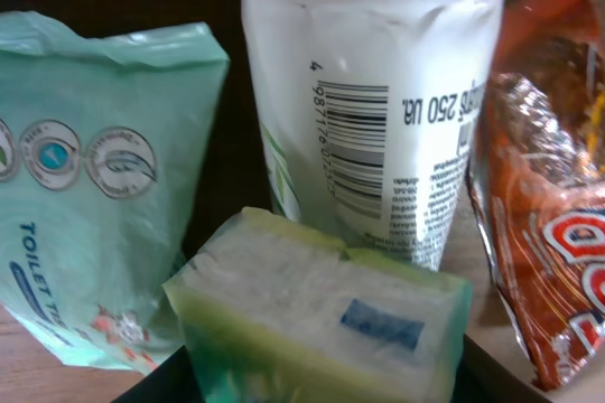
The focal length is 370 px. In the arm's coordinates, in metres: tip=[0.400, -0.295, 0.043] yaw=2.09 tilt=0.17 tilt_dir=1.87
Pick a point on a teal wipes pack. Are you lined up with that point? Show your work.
Teal wipes pack: pixel (95, 106)
Where the gripper would land: (307, 228)
Offset right in the picture ≈ -0.048 m
Offset up in the picture ≈ 0.056 m
Picture right, in the arm's axes = (cos(yaw), sin(yaw)) = (cos(2.09), sin(2.09)) = (-0.496, 0.868)
Picture up, in the arm's axes = (-sin(yaw), cos(yaw)) = (-0.868, -0.496)
Move = offset right × picture right + offset up × picture up = -0.048 × (-0.496, 0.868) + 0.056 × (-0.868, -0.496) = (-0.025, -0.069) m
New position = tip + move = (0.400, -0.295) + (-0.025, -0.069) = (0.375, -0.364) m
Distance to move = √((-0.025)² + (-0.069)²) = 0.073 m
Lined up (within 0.02 m)? 0.073 ≥ 0.02, so no
